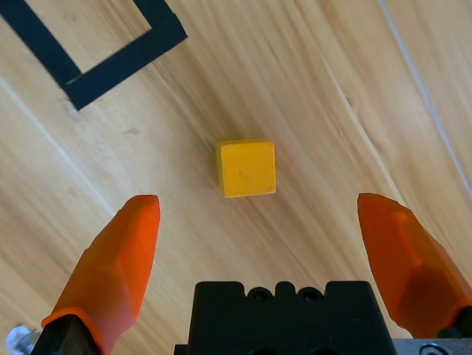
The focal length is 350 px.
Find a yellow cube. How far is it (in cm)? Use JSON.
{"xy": [246, 167], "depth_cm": 25.6}
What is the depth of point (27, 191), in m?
0.27
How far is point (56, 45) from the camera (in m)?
0.25
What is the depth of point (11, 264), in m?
0.28
